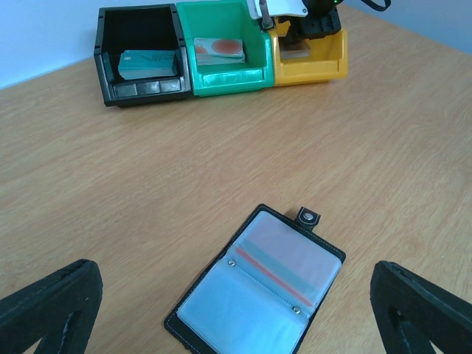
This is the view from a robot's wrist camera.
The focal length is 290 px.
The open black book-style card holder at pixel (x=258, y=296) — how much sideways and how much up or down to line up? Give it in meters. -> Right by 0.020m / down by 0.138m
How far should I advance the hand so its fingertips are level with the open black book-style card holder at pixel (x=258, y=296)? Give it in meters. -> 0.113m
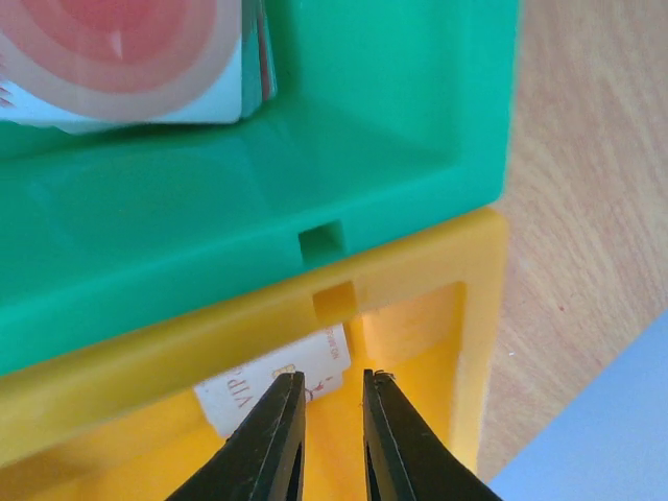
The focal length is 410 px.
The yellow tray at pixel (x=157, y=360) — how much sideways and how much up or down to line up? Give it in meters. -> Left by 0.025m / up by 0.032m
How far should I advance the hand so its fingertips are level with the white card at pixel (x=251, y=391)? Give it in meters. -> 0.045m
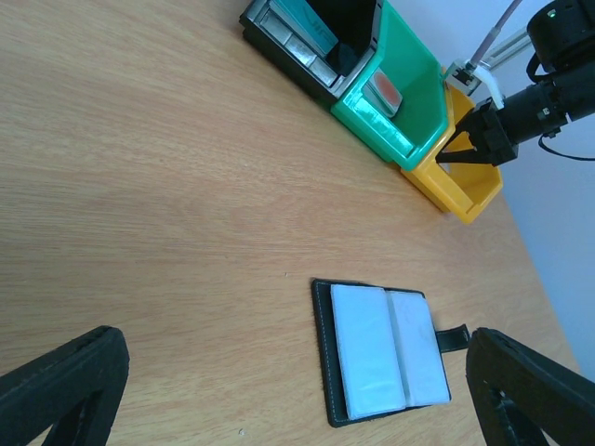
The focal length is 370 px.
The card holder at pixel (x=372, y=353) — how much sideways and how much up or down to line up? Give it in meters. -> Right by 0.058m / down by 0.145m
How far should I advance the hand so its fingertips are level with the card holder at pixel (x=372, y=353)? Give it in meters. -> 0.139m
